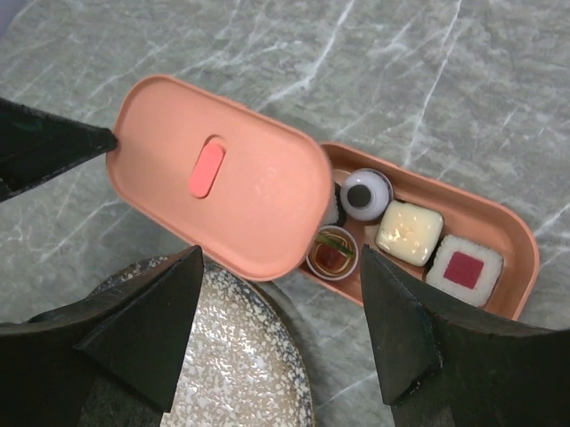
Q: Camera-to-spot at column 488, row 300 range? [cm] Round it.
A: 24 centimetres
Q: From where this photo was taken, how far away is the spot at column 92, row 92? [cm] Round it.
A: 43 centimetres
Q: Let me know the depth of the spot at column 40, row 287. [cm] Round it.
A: 39 centimetres
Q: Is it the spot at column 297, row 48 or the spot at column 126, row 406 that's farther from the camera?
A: the spot at column 297, row 48
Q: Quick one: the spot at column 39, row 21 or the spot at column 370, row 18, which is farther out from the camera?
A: the spot at column 39, row 21
